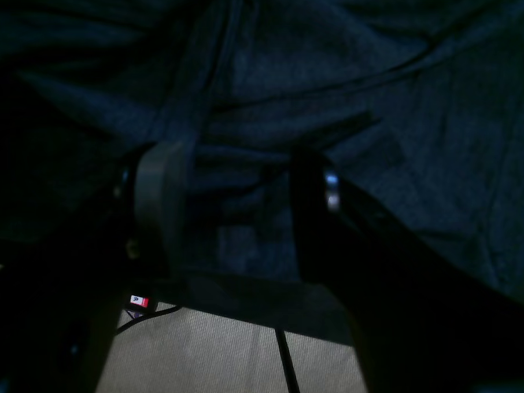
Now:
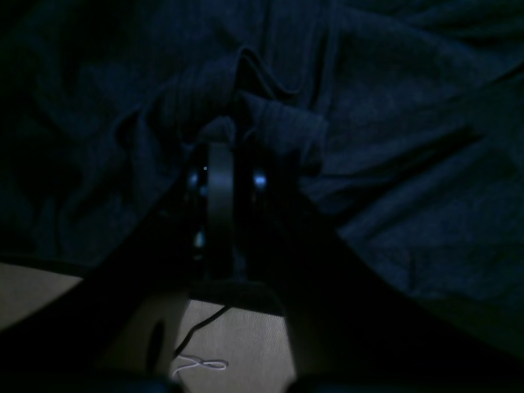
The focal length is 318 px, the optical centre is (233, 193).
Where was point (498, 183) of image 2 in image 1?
[391, 170]
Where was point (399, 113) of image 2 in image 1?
[310, 87]
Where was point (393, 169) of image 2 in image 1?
[300, 144]
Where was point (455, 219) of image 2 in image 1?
hidden
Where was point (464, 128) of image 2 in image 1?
[366, 112]
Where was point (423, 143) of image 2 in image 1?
[329, 121]
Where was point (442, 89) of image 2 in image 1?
[349, 70]
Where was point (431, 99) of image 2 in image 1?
[338, 78]
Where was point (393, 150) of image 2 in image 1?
[301, 124]
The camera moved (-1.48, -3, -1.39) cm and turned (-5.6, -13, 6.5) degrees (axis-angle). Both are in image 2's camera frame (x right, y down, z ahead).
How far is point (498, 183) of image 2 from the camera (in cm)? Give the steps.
Match in image 1: (391, 170)
Lens distortion: small
Corrected for the turn = (391, 170) rotated by (5.6, 13, -6.5) degrees = (492, 107)
Parallax in y = 107 − 183 = -76 px
Pixels from centre = 107 − 193 = -86 px
Depth = (focal length × move down − pixels from centre × move ahead) / parallax = (318 × (-3) − (-86) × (-1.39)) / (-76) = (-954 − 119.54) / (-76) = -1073.54 / (-76) = 14.1 cm
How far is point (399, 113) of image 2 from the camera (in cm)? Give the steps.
Match in image 1: (310, 87)
Lens distortion: small
Corrected for the turn = (310, 87) rotated by (5.6, 13, -6.5) degrees = (381, 27)
Parallax in y = 27 − 113 = -86 px
Pixels from centre = 27 − 193 = -166 px
Depth = (focal length × move down − pixels from centre × move ahead) / parallax = (318 × (-3) − (-166) × (-1.39)) / (-86) = (-954 − 230.74) / (-86) = -1184.74 / (-86) = 13.8 cm
